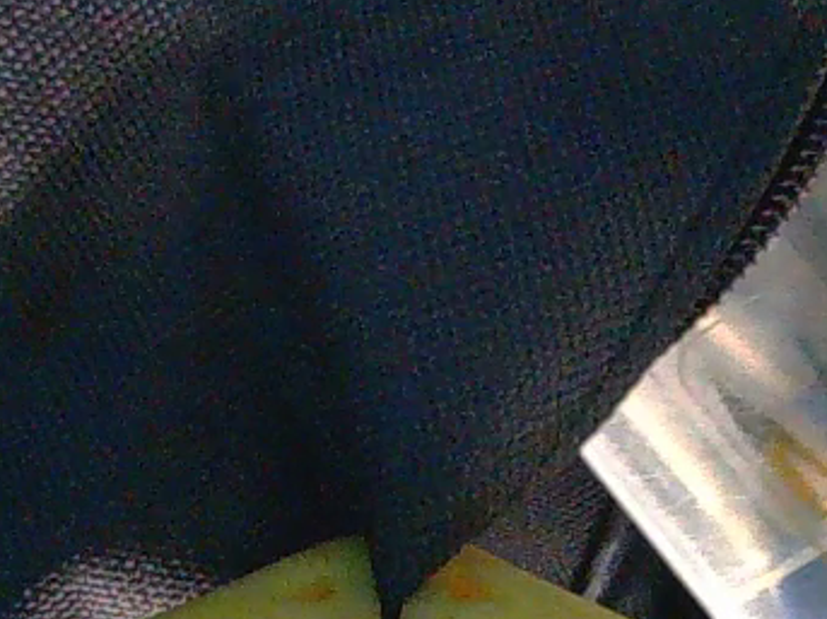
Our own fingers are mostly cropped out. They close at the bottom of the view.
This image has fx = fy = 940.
The student bag seen at <210, 107> is located two inches from the end effector's fingertips.
